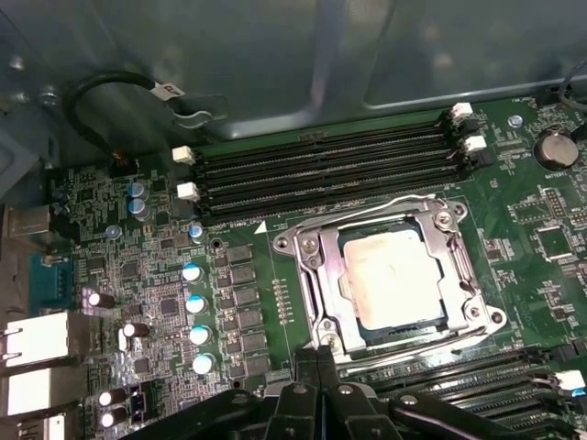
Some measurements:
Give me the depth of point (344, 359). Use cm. 16.4 cm
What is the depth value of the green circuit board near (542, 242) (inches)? 7.4 in
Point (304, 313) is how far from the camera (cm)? 17.2 cm
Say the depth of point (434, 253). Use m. 0.176 m
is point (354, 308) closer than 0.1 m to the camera Nope
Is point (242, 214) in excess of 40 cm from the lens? Nope
